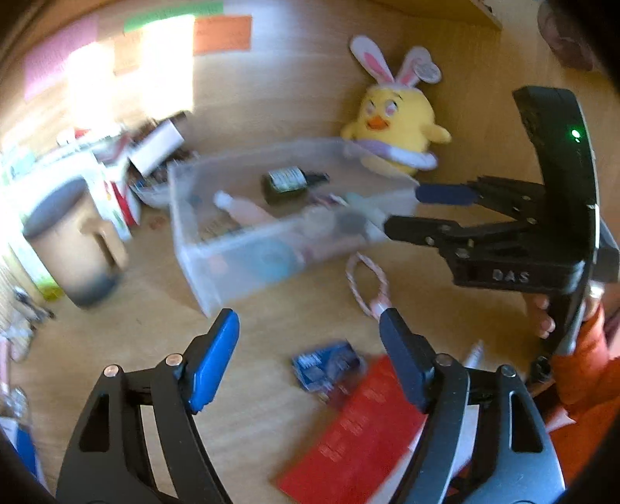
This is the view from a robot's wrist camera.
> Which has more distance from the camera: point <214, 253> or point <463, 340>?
point <463, 340>
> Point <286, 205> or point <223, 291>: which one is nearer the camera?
point <223, 291>
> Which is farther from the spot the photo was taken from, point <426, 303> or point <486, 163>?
point <486, 163>
